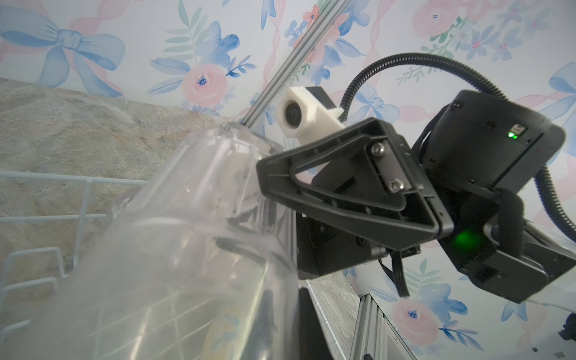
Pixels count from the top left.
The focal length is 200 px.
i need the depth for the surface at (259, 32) About 0.530 m from the camera.
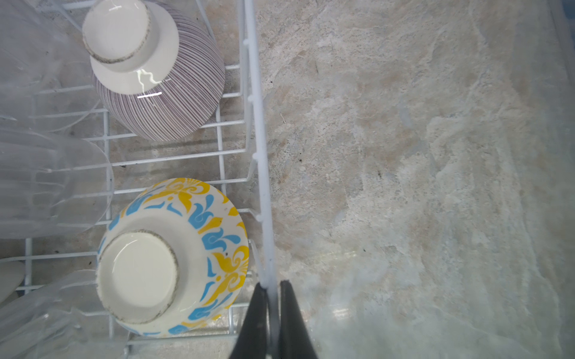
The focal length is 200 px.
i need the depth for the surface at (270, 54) About 0.212 m from the camera.
